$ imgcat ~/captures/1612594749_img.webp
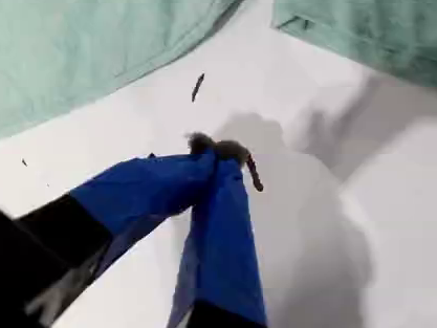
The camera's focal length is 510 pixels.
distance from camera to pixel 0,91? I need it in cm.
Roughly 22.4 cm

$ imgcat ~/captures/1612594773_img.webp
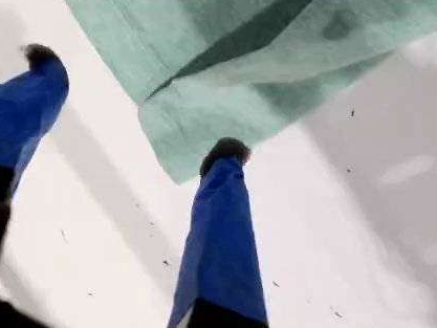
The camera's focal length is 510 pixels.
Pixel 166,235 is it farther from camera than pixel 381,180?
Yes

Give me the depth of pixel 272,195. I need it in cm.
Roughly 23.0 cm

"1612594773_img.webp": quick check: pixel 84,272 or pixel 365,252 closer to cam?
Pixel 365,252

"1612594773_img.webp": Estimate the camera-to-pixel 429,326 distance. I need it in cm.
Roughly 22.5 cm

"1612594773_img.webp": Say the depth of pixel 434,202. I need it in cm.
Roughly 19.6 cm

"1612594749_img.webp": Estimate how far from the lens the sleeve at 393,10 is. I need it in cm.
Roughly 15.0 cm

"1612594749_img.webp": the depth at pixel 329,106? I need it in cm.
Roughly 16.2 cm

